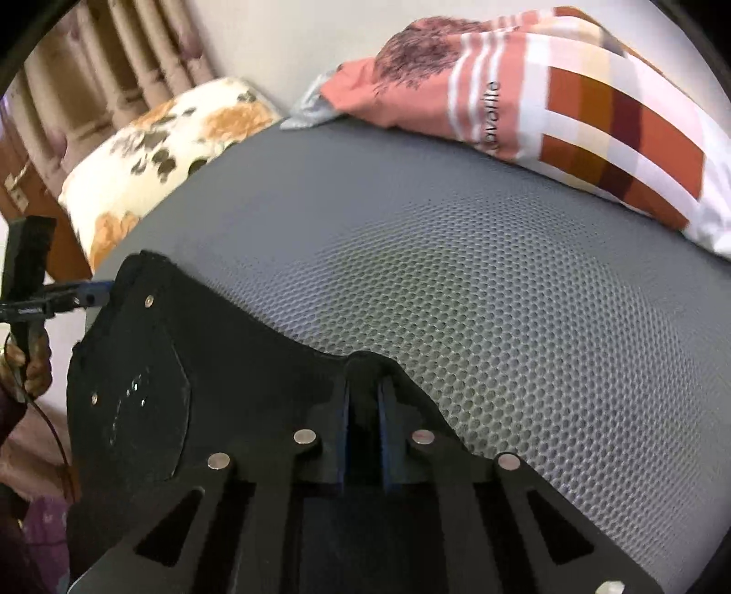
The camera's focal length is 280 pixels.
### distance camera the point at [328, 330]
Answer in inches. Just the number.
7

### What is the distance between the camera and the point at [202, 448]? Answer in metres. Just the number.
0.12

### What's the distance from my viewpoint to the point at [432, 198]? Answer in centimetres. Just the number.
22

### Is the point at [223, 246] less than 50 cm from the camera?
Yes.

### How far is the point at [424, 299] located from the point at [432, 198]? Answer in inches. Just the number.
4

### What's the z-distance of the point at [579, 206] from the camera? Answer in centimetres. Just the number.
18

